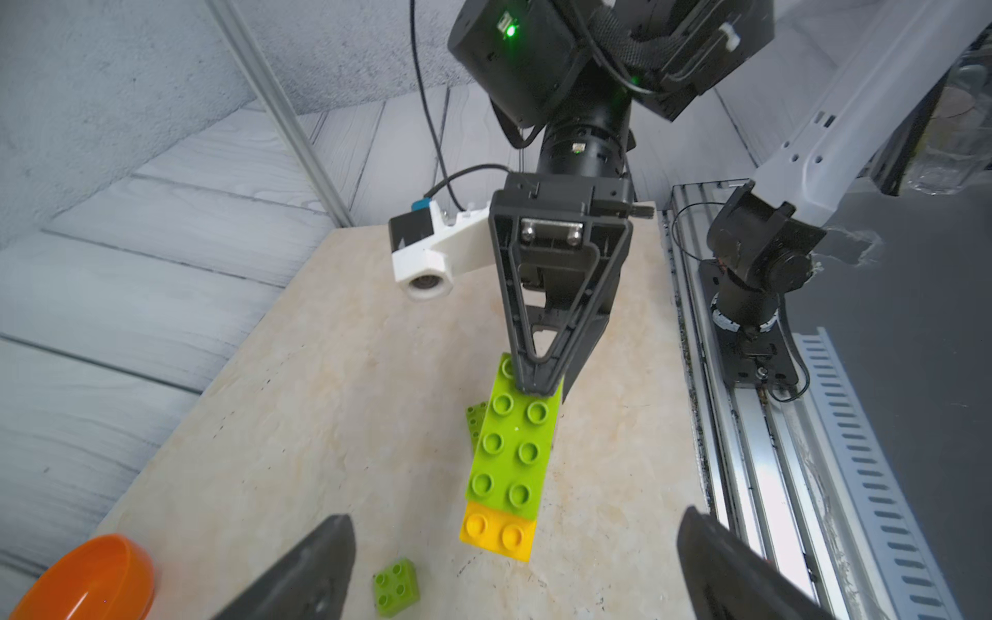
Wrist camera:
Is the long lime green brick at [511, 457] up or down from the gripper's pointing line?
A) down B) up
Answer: A) down
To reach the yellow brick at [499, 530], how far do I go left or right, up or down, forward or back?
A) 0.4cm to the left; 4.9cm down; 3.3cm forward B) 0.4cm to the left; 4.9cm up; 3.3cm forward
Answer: A) 0.4cm to the left; 4.9cm down; 3.3cm forward
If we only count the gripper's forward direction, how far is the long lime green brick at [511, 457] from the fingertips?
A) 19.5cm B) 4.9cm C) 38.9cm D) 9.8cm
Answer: B) 4.9cm
